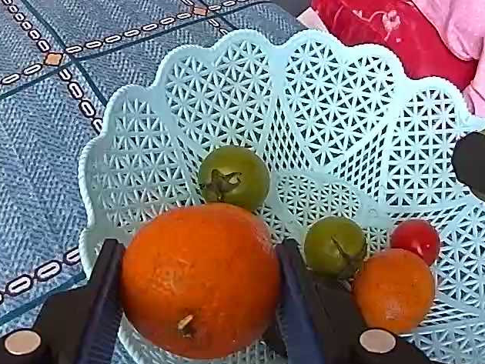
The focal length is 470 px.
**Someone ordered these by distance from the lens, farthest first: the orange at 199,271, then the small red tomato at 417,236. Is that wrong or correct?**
Wrong

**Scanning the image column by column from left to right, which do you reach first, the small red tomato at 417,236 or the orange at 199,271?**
The orange

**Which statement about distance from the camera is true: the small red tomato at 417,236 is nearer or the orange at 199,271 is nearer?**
The orange is nearer

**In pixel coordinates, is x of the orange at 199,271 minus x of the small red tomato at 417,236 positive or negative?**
Negative

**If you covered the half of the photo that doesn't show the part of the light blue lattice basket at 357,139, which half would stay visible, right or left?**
Right

